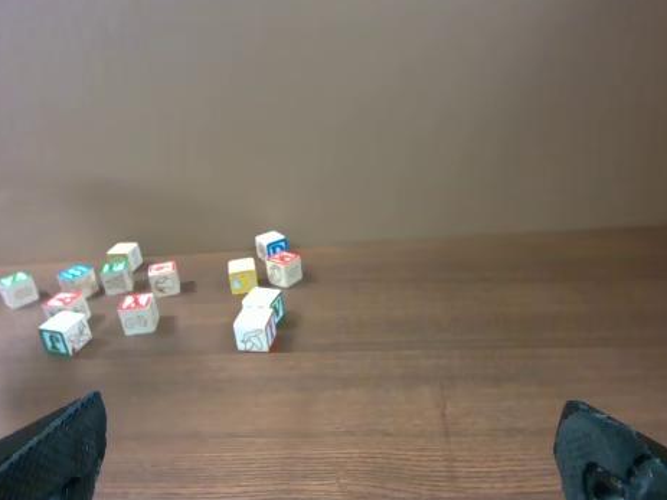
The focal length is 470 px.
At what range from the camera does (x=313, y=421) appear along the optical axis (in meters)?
0.345

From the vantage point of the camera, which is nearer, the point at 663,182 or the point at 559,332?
the point at 559,332

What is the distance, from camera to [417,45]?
20.85 inches

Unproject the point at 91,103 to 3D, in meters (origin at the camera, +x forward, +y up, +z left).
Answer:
(0.565, 0.179, 0.294)

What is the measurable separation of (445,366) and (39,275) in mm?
536

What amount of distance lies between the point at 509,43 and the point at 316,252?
336 mm

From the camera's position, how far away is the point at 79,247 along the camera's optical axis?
0.648 m

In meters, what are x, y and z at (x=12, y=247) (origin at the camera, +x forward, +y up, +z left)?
(0.650, 0.004, 0.451)

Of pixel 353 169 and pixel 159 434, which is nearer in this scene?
pixel 159 434

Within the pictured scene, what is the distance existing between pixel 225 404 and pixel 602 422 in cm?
33.1

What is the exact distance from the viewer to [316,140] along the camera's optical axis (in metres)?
0.580

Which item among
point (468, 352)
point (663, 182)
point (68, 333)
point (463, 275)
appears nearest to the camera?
point (468, 352)

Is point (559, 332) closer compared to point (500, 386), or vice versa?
point (500, 386)

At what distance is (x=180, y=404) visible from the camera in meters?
0.372

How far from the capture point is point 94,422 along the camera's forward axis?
3.58 inches

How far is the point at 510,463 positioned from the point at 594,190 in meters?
0.429

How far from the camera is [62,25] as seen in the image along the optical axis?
52.7 centimetres

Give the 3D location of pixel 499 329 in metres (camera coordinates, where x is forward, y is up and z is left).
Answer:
(0.431, -0.073, -0.153)

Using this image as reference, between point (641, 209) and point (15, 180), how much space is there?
2.704ft

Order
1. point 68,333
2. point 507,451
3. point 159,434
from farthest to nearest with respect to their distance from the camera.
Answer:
point 68,333 > point 159,434 > point 507,451

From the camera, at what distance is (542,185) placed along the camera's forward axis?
1.963ft

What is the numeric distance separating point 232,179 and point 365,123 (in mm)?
183

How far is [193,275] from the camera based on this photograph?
0.578 metres
